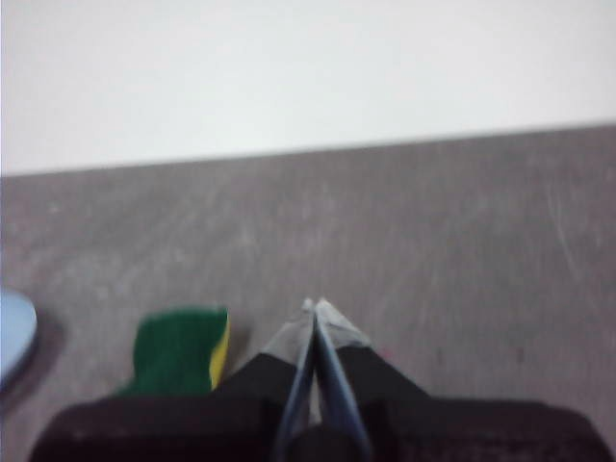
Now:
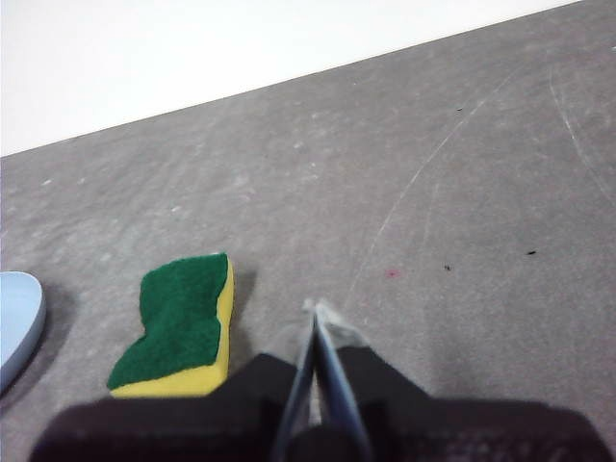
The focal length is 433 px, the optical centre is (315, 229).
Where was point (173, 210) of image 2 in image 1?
[177, 257]
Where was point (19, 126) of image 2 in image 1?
[38, 151]
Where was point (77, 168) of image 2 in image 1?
[87, 201]
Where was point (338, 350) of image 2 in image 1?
on the gripper
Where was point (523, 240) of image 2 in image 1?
[514, 341]
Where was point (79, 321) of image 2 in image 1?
[65, 355]
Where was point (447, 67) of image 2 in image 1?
[453, 166]
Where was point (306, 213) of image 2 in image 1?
[307, 281]
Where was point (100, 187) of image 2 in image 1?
[107, 222]
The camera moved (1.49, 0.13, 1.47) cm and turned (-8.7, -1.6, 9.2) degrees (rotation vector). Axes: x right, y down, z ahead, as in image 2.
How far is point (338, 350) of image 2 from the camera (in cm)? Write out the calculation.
Match in image 1: it moves with the camera, so can't triangulate
Depth ≈ 9.8 cm
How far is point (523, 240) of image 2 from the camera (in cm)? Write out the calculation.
Match in image 1: (514, 341)
Lens distortion: small
Without the rotation = (514, 341) rotated by (8.7, 1.6, -9.2) degrees = (534, 241)
Shift in x = 534 − 523 = 11 px
Pixels from centre = 534 − 315 = 219 px
Depth = (focal length × move right − pixels from centre × move ahead) / shift = (433 × 1.49 − 219 × 1.47) / 11 = (645.17 − 321.93) / 11 = 323.24 / 11 = 29.4 cm
